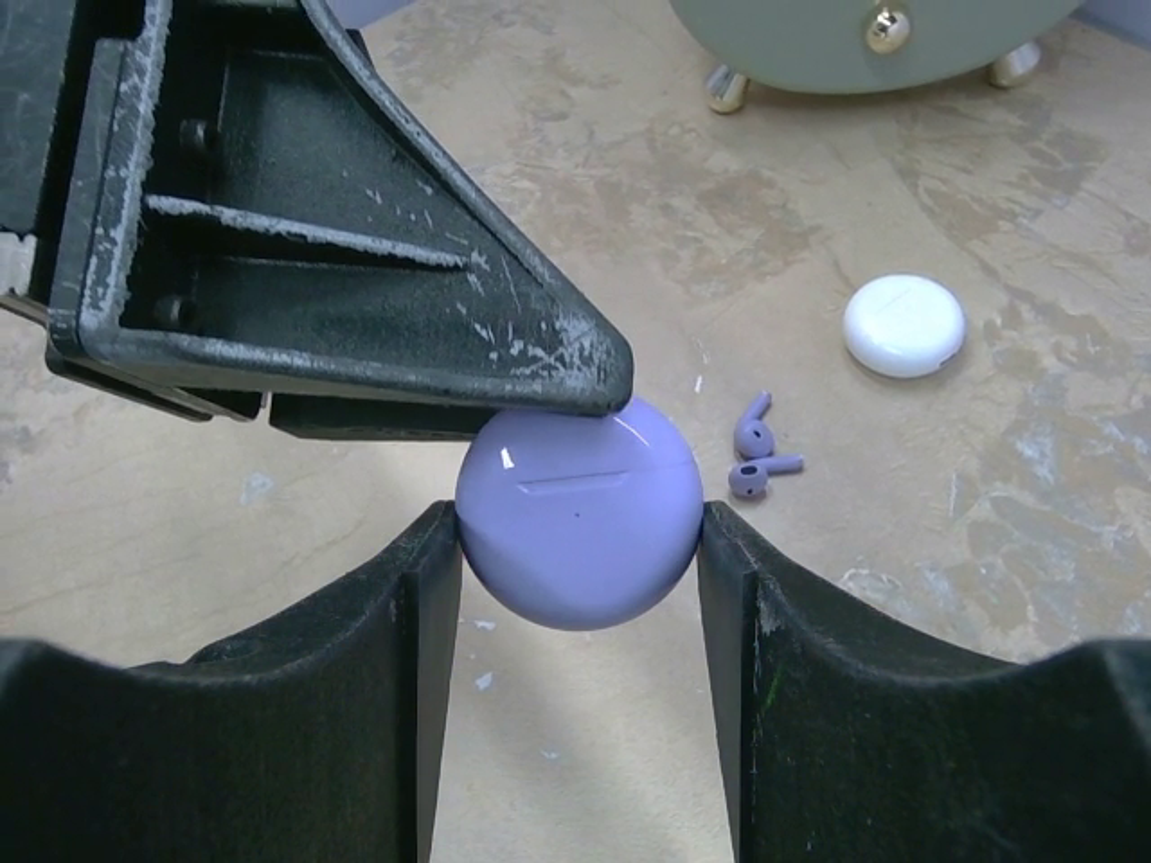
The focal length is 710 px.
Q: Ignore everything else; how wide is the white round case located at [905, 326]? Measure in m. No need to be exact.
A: 0.05 m
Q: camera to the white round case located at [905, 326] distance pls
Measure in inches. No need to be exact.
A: 12 in
